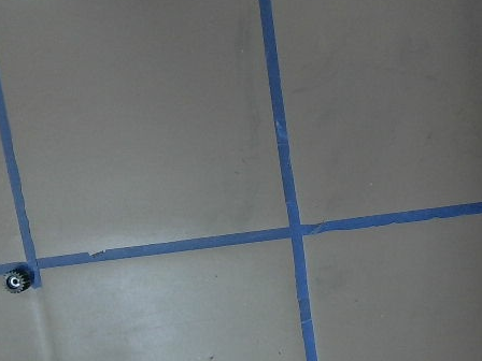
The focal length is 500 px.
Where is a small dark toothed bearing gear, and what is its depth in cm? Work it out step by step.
Location: (17, 279)
Endpoints: (4, 285), (30, 276)
Apparent size = √((30 − 4)² + (285 − 276)²) = 28 px
True size ≈ 2.4 cm
Distance from the camera = focal length × true size ÷ apparent size = 500 × 2.4 ÷ 28 = 42.9 cm
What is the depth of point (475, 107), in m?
0.424
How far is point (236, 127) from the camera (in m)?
0.435
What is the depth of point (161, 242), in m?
0.454
